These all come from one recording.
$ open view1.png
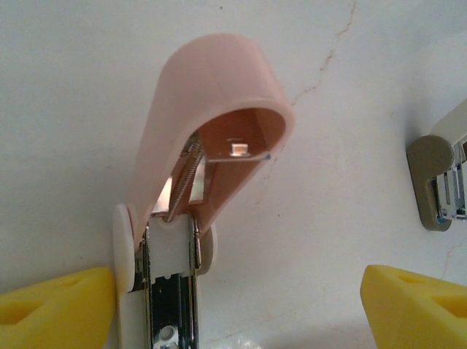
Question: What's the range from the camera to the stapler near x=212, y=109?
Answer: 44 millimeters

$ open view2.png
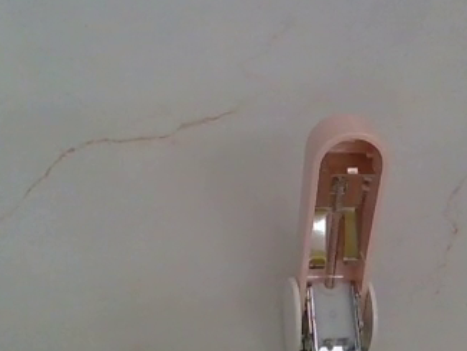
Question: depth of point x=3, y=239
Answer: 212 millimeters

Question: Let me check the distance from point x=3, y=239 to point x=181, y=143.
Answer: 76 millimeters

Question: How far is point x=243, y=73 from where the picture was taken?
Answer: 269 millimeters

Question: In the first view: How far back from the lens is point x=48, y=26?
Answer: 93 millimeters

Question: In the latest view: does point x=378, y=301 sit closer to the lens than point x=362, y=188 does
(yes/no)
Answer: no

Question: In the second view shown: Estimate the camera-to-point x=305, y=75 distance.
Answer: 271 millimeters

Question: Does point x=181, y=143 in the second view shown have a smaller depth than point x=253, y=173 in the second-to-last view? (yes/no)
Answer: no

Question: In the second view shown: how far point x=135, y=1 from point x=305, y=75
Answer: 92 millimeters

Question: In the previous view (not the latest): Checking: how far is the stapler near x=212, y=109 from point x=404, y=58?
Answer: 209 millimeters

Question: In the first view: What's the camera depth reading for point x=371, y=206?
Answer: 166 millimeters

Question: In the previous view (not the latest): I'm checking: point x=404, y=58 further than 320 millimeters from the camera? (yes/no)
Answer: no

